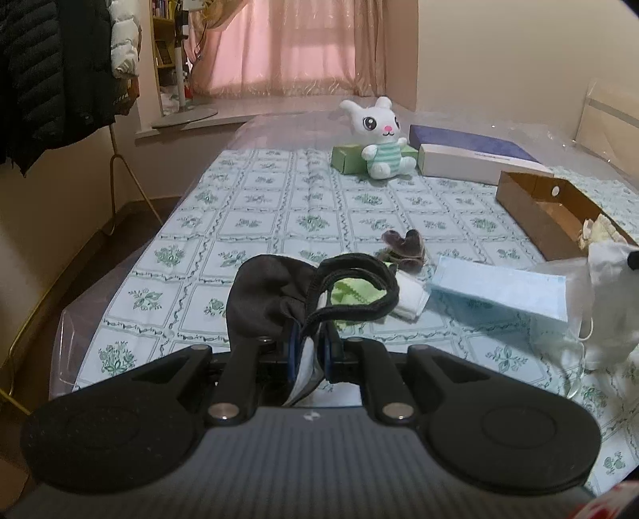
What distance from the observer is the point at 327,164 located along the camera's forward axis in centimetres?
66.3

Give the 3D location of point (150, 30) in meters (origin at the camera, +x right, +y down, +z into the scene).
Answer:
(-0.929, -1.287, 1.158)

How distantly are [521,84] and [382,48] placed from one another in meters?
0.95

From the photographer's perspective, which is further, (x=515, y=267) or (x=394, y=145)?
(x=394, y=145)

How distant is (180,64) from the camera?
1248 millimetres

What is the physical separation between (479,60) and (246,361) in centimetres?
168.1

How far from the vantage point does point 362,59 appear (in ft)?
5.60

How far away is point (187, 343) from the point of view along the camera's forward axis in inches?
10.67

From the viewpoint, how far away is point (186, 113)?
1.42 m

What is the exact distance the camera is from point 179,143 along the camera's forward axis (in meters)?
1.37

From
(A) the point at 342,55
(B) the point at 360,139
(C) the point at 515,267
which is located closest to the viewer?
(C) the point at 515,267

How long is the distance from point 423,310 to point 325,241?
16.8cm

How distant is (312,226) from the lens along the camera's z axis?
44.2 cm

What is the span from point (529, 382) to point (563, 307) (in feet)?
0.27

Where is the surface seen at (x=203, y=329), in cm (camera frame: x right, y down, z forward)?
(-11.3, 7.9, 28.7)

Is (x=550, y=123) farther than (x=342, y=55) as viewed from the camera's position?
No

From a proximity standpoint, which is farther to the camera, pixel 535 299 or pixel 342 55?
pixel 342 55

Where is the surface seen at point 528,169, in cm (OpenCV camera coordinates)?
(50.9, -19.8, 54.2)

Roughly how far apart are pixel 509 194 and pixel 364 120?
32.1 cm

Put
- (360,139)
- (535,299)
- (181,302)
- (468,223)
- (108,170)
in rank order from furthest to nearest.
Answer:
(108,170), (360,139), (468,223), (181,302), (535,299)

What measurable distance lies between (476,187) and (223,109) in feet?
4.91

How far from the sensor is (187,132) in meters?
1.34

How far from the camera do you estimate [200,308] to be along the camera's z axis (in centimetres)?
31.1
